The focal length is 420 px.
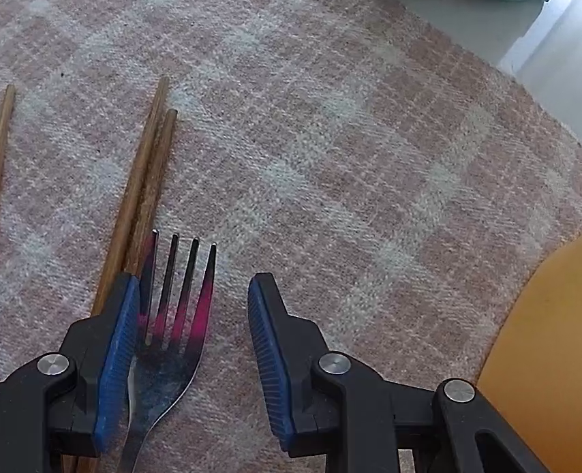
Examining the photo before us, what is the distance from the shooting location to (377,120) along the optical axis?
0.157 m

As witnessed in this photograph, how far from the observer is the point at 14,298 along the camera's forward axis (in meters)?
0.123

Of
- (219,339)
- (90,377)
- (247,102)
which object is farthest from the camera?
(247,102)

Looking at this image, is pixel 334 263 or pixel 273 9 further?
pixel 273 9

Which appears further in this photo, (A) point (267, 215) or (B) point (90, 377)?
(A) point (267, 215)

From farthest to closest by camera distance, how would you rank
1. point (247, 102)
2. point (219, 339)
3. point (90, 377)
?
point (247, 102)
point (219, 339)
point (90, 377)

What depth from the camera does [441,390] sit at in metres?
0.079

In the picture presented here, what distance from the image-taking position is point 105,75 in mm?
148

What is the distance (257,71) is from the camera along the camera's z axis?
15.6 centimetres

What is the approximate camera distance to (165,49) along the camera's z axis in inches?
6.06

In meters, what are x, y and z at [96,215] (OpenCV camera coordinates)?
(-0.067, -0.006, 0.134)

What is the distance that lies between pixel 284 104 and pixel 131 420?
125 mm

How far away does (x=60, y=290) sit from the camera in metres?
0.127

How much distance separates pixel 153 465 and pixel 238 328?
5.4 cm

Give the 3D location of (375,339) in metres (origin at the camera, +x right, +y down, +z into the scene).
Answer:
(0.029, 0.035, 0.137)

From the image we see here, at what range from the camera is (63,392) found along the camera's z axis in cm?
7.0

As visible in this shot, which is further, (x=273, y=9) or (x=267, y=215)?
(x=273, y=9)

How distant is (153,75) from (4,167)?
71 millimetres

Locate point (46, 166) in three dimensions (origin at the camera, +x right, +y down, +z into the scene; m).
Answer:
(-0.091, -0.025, 0.136)

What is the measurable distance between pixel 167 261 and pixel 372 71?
111 millimetres

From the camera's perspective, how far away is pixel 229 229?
140 mm

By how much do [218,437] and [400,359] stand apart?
2.54 inches

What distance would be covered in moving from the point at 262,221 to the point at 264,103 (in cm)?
4.6
